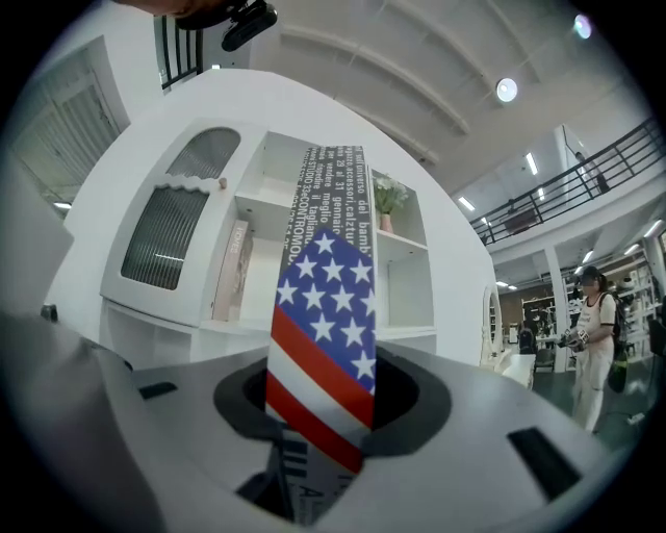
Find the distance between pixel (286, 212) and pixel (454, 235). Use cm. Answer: 143.8 cm
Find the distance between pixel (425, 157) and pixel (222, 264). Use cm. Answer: 509.4 cm
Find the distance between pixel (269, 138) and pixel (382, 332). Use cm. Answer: 74.5 cm
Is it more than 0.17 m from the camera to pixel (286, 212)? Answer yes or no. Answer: yes
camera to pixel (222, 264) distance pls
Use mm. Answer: 354 mm
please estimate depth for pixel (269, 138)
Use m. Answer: 0.464 m
